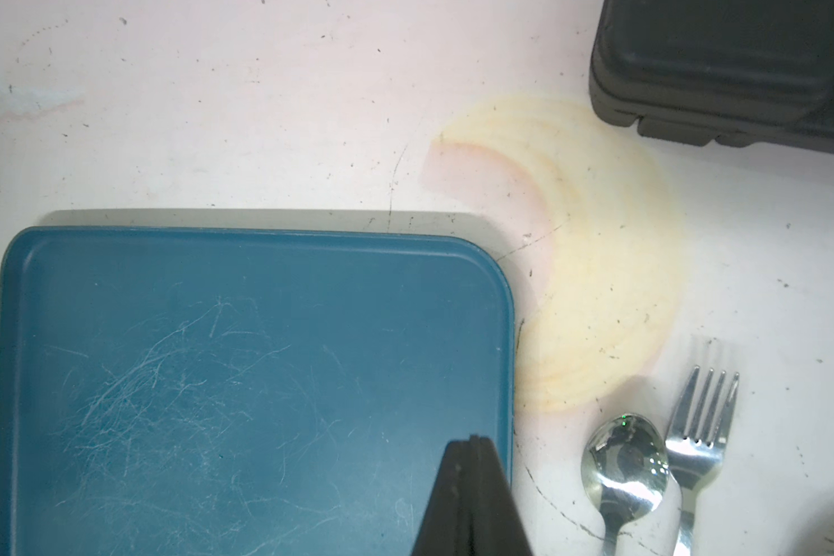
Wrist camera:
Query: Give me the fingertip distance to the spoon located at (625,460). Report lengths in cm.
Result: 10 cm
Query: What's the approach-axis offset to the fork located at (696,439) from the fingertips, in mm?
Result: 53 mm
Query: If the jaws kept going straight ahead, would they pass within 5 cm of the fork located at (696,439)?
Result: No
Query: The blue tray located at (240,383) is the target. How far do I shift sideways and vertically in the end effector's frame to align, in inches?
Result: Left by 5 in / down by 3 in
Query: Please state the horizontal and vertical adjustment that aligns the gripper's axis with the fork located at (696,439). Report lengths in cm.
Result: Right by 10 cm / down by 6 cm
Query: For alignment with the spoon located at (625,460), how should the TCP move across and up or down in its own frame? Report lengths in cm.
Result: Right by 7 cm / down by 6 cm
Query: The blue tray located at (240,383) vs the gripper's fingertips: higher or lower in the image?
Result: Higher
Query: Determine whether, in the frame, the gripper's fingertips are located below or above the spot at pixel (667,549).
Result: Above
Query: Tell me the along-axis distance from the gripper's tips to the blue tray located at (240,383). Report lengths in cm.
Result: 11 cm
